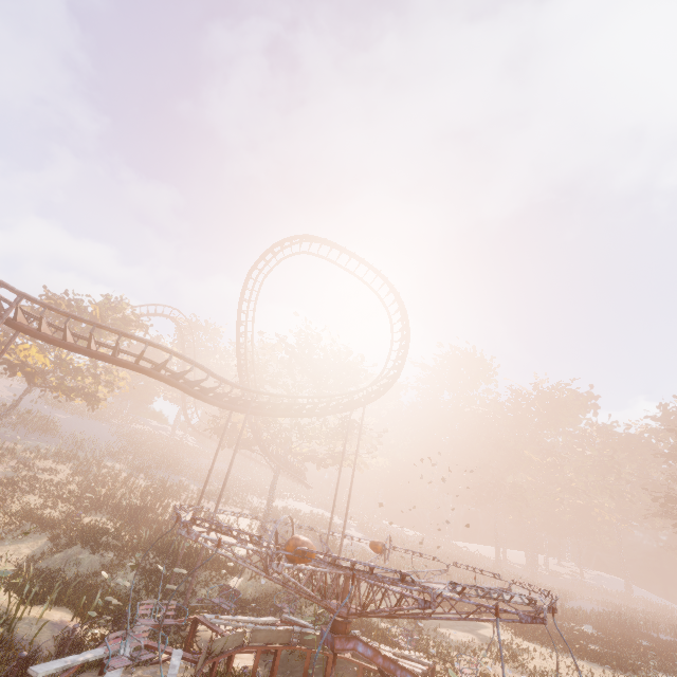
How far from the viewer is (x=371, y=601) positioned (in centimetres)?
887

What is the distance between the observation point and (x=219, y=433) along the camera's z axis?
3133cm

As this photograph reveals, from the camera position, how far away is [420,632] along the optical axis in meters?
17.3

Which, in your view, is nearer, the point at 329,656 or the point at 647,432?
the point at 329,656

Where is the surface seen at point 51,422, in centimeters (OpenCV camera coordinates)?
(-3388, 992, 3994)

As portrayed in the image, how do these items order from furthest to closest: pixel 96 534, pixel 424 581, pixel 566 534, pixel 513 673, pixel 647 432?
1. pixel 566 534
2. pixel 647 432
3. pixel 96 534
4. pixel 513 673
5. pixel 424 581

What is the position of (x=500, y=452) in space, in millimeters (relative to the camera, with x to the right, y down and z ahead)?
(28212, 19757, 58812)

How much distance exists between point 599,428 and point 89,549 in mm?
94049

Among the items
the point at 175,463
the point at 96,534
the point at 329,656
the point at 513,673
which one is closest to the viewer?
the point at 329,656

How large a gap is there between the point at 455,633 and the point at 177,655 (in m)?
15.8

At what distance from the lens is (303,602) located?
16094 millimetres

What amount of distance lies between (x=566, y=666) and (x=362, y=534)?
116 feet

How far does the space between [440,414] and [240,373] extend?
46968mm

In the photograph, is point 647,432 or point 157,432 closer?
point 647,432

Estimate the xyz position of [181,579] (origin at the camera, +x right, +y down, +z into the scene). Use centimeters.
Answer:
(-779, 1194, 1680)

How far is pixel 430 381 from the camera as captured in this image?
243 ft

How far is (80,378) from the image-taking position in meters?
29.6

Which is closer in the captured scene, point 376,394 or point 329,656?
point 329,656

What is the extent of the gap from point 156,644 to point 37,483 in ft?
73.8

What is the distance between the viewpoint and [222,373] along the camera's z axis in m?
71.6

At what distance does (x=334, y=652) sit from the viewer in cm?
826

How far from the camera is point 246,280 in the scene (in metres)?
25.8

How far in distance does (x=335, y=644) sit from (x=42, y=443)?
39.7 meters
